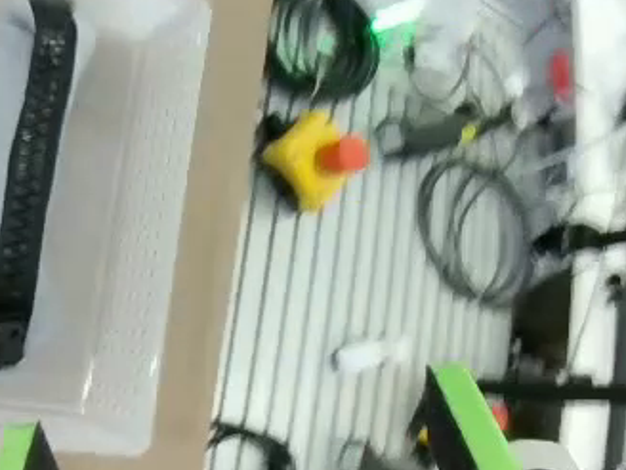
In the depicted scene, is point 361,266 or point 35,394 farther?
point 361,266

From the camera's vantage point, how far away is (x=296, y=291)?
700 millimetres

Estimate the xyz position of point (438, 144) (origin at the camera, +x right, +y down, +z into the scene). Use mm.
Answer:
(148, -104, 799)

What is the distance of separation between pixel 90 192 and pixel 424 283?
484mm

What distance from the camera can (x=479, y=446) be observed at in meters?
0.122

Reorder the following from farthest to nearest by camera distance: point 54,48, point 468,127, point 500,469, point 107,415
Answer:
point 468,127 → point 107,415 → point 54,48 → point 500,469

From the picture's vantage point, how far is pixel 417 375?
819 millimetres

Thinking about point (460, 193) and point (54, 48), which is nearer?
point (54, 48)

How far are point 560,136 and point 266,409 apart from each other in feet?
2.044

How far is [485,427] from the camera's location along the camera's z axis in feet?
0.418

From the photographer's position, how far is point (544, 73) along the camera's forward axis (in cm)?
105.1

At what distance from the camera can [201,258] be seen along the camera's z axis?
499 mm

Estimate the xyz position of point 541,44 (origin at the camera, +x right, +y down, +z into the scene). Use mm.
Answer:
(383, -306, 1075)

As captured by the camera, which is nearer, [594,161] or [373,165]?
[373,165]

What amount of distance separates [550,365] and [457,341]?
0.198 m

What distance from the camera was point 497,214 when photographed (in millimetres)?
944

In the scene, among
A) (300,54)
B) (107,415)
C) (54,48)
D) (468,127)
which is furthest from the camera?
(468,127)

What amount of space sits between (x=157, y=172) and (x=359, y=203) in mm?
369

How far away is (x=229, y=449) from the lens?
654mm

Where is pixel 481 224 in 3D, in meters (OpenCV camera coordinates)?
(0.229, -0.013, 0.920)

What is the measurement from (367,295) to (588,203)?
416 millimetres

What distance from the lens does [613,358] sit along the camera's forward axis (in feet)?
3.436

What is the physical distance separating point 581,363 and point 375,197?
45.5 centimetres
